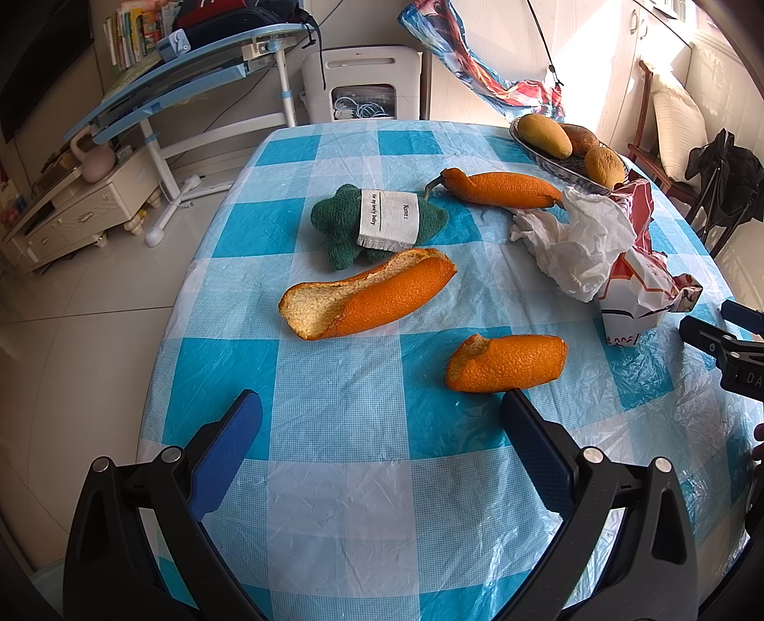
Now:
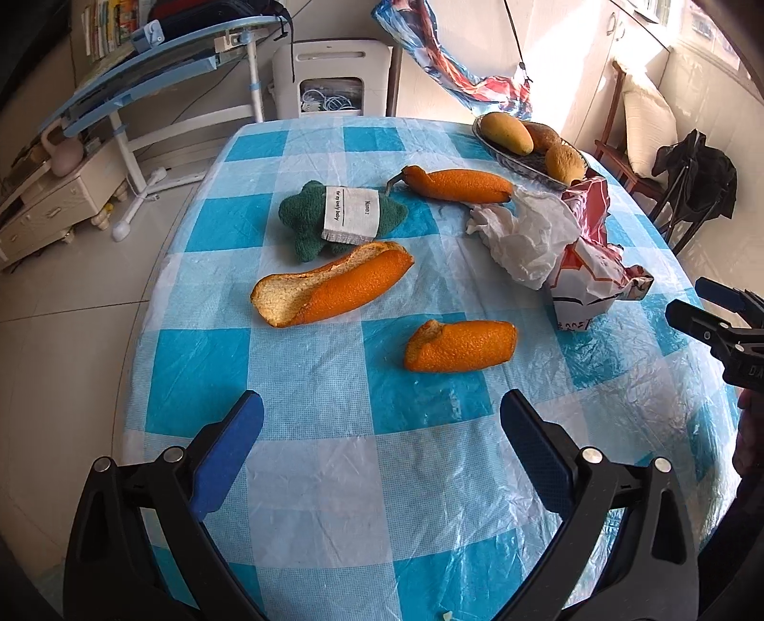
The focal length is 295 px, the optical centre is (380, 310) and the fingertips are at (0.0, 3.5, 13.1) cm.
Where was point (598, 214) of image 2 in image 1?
[643, 219]
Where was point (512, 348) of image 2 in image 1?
[561, 366]
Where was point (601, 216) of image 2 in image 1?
[646, 221]
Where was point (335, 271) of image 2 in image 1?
[371, 279]
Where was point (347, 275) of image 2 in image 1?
[385, 284]
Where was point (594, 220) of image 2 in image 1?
[639, 226]
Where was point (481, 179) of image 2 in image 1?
[524, 183]
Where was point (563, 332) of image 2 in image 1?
[611, 347]
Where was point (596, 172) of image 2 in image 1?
[638, 174]
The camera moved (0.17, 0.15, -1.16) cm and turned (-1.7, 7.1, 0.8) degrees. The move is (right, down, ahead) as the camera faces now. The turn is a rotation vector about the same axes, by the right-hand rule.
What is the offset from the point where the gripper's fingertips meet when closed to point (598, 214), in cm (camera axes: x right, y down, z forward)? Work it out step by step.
In image 1: (643, 219)
Lens distortion: too large to triangulate
Depth by eye ≈ 16.7 cm
Right of the camera ≈ 16.3 cm
Down from the camera ≈ -7.1 cm
Offset = (right, down, depth) - fingertips = (16.3, -7.1, 16.7) - (0.0, 3.5, 13.1) = (16.3, -10.6, 3.6) cm
Would closing now pinch that exact spot? no
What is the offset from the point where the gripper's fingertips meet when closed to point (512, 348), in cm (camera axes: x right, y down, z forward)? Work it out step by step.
In image 1: (561, 366)
Lens distortion: too large to triangulate
Depth by eye ≈ 12.7 cm
Right of the camera ≈ 6.2 cm
Down from the camera ≈ 1.8 cm
Offset = (right, down, depth) - fingertips = (6.2, 1.8, 12.7) - (0.0, 3.5, 13.1) = (6.2, -1.7, -0.4) cm
Would closing now pinch that exact spot? no
